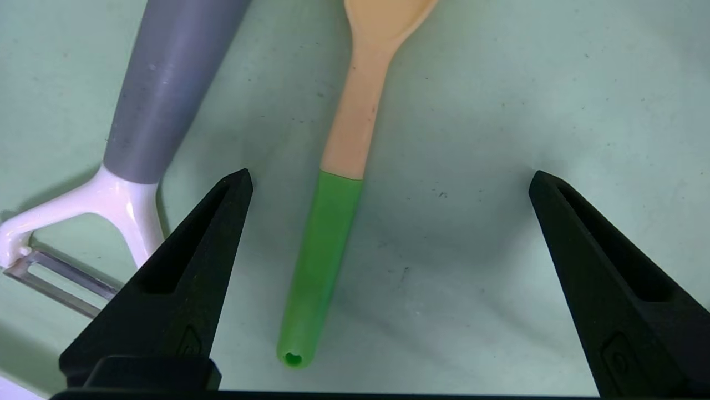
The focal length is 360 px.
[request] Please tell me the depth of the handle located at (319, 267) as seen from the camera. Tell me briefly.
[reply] 124 mm from the camera.
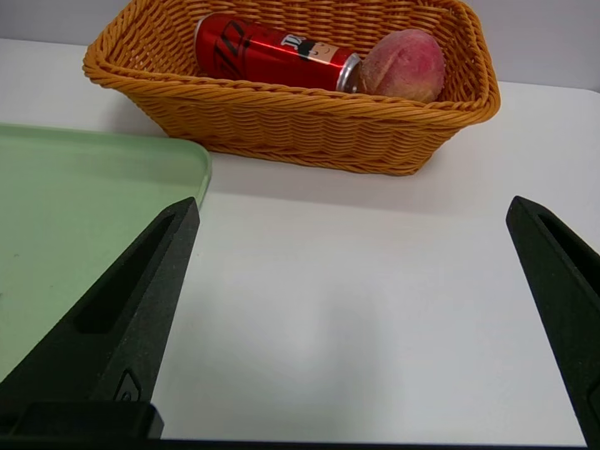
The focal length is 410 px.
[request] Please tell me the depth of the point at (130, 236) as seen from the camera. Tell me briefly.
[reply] 303 mm from the camera.
